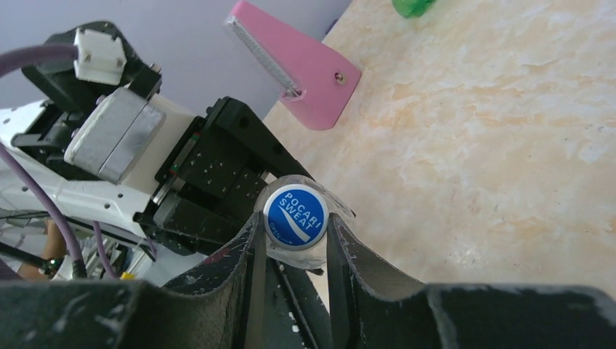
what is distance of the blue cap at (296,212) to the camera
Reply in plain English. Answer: Depth: 5 inches.
